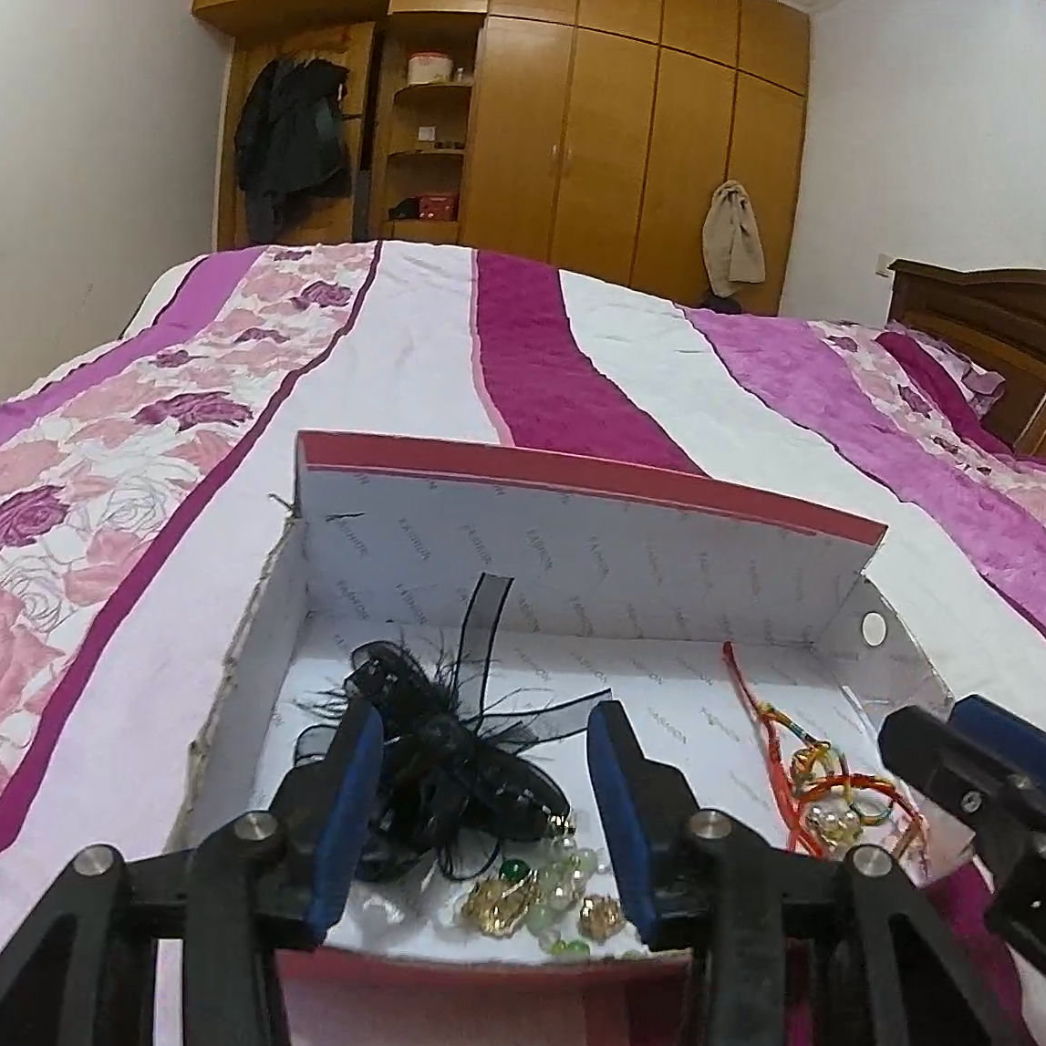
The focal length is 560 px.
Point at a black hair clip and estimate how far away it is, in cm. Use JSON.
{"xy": [454, 767], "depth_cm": 14.3}
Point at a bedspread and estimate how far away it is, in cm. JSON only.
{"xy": [75, 512], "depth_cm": 27.5}
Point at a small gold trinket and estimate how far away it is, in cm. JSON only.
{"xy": [495, 907], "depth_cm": 14.1}
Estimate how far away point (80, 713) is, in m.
0.171
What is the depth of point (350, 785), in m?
0.089
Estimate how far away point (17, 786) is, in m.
0.140
